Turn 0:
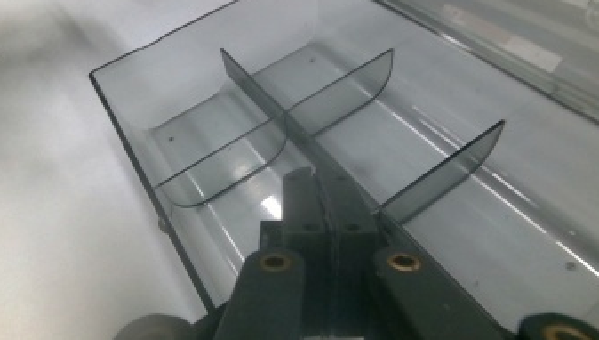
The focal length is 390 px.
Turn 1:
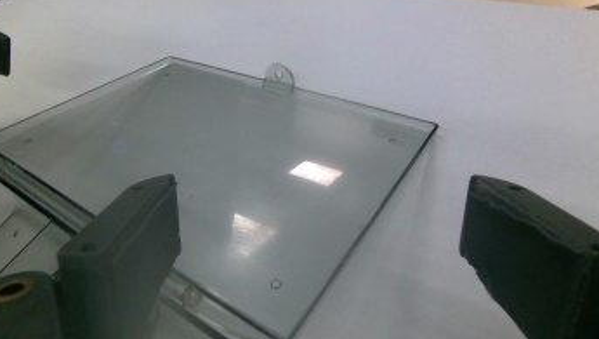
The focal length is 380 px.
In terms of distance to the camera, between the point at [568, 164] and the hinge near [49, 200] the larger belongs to the point at [568, 164].
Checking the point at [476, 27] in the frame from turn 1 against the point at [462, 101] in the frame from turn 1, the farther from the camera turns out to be the point at [476, 27] in the frame from turn 1.
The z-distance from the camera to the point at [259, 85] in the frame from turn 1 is 0.224 m.
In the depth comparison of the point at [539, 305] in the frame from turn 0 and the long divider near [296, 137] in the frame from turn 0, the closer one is the point at [539, 305] in the frame from turn 0.
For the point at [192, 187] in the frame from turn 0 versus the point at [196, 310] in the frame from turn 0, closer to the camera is the point at [196, 310] in the frame from turn 0.
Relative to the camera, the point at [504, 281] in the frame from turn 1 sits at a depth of 0.076 m.
